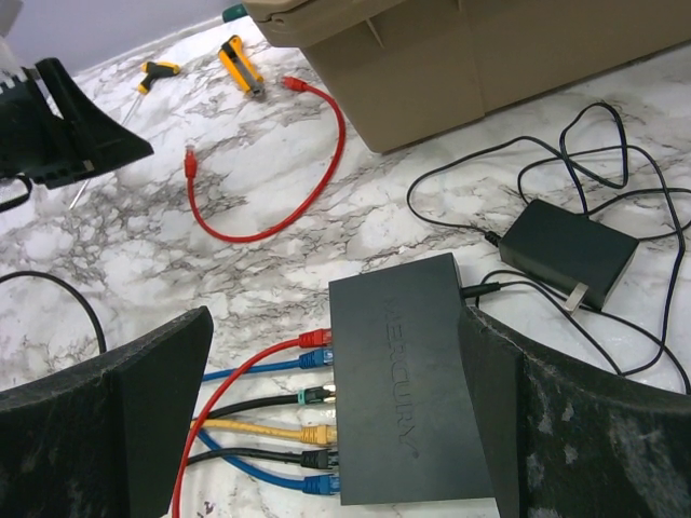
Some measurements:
### I'm trying to figure out if the black power adapter near (567, 250) or the red plug near (315, 339) is closer to the camera. Which?
The black power adapter.

### Estimate the black power adapter near (567, 250)'s real width, not how big it looks in the image.
Approximately 1.9 inches.

### how long is the thing, the black power adapter near (567, 250)
Approximately 2.8 inches.

### Give an estimate of the distance between the blue connector near (322, 485) and the red plug near (315, 339).
Approximately 4.1 inches.

